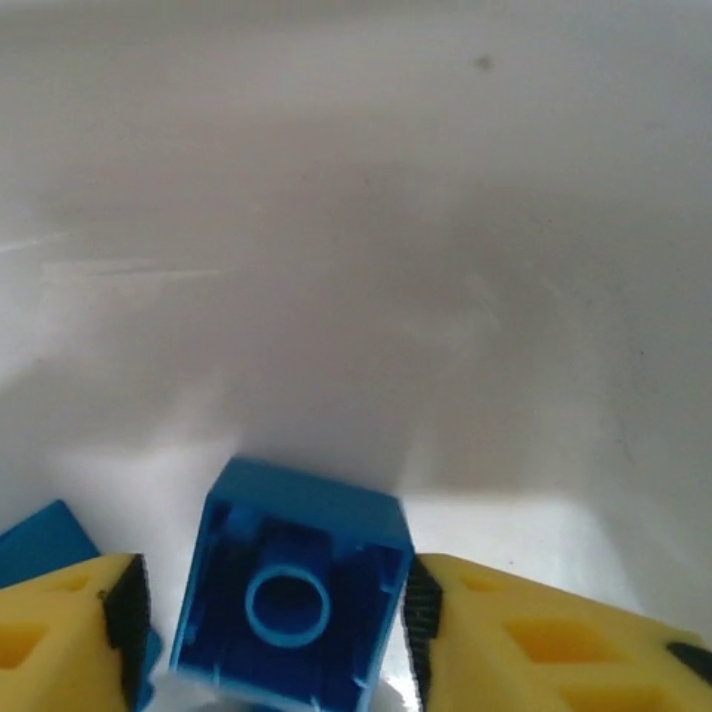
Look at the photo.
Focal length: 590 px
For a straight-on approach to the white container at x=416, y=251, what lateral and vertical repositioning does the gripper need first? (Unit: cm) right by 2.3, up by 4.7
